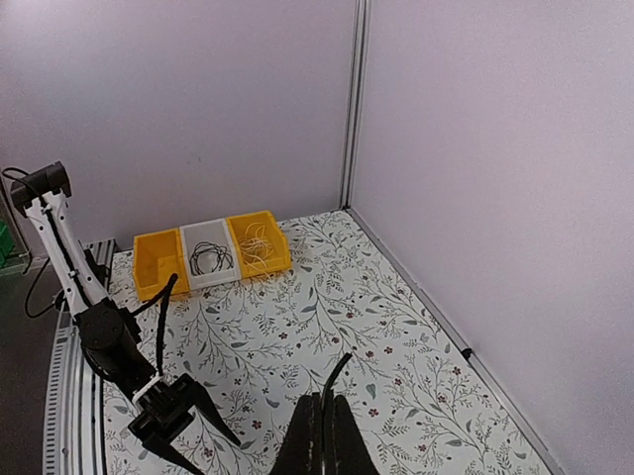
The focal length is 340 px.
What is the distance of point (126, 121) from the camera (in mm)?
710

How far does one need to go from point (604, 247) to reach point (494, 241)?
21.7 cm

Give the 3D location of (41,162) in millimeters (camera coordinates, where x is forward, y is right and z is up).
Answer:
(660, -721, 189)

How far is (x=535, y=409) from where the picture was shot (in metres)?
0.479

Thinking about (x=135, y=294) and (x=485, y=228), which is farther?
(x=135, y=294)

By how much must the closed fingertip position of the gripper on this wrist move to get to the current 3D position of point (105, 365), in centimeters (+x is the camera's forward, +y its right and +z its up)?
(21.6, -24.1, -9.5)

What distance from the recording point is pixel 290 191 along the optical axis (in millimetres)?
1015

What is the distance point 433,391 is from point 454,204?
1.199ft

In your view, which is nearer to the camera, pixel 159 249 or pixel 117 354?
pixel 117 354

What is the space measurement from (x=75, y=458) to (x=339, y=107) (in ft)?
3.367

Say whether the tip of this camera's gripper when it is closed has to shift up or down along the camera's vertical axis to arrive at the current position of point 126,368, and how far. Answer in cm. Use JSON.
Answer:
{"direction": "down", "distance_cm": 10.3}

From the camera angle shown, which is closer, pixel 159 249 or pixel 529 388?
pixel 529 388

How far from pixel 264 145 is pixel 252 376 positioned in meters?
0.597

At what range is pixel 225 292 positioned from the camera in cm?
74.2

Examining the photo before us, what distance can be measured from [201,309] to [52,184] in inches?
16.74

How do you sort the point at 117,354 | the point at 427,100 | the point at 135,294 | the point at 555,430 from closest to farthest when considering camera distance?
1. the point at 117,354
2. the point at 555,430
3. the point at 427,100
4. the point at 135,294

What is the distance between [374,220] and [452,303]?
35.1cm

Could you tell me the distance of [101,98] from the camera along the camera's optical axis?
25.66 inches

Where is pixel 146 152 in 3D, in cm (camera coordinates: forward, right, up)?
(77.7, -44.4, 21.2)

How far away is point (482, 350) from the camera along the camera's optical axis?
2.012 ft

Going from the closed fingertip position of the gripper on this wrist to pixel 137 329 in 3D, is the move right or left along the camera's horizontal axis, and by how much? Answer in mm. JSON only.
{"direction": "left", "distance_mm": 258}

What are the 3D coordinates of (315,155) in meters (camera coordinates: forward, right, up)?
(0.973, -0.008, 0.233)

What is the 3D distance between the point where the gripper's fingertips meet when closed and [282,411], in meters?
0.500

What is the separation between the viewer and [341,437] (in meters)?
0.068

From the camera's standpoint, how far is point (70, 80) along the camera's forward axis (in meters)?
0.591

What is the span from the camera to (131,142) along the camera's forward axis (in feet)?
2.445

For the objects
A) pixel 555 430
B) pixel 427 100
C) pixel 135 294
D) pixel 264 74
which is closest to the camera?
pixel 555 430
